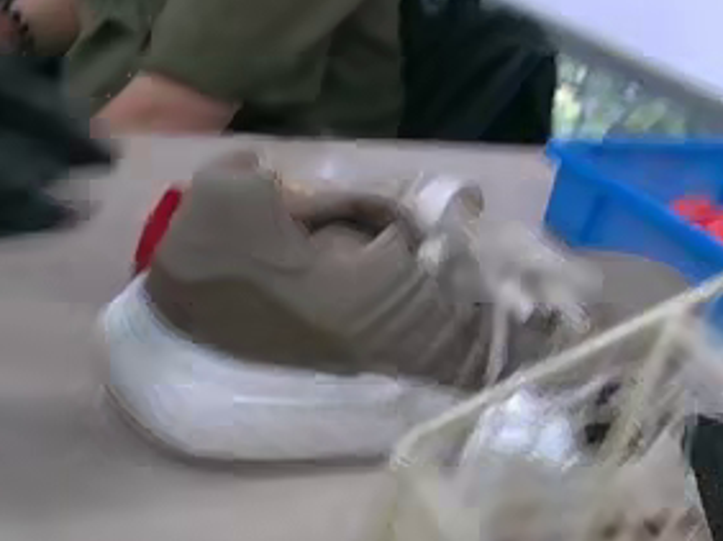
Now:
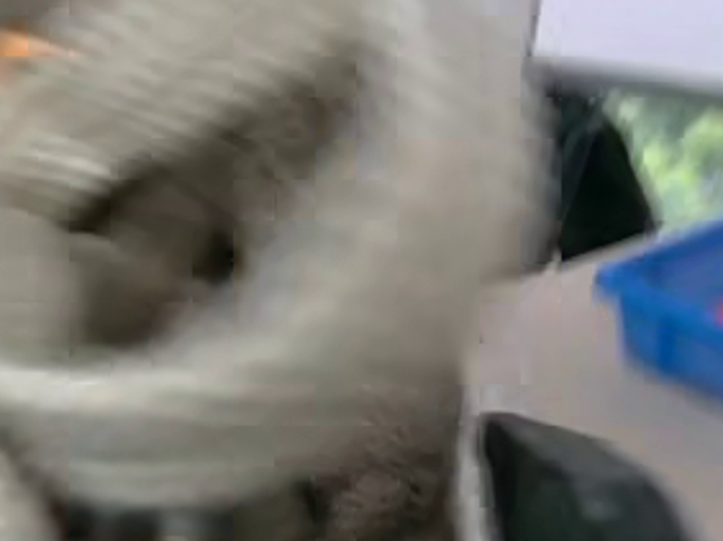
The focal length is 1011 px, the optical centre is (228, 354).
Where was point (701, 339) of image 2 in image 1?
[631, 209]
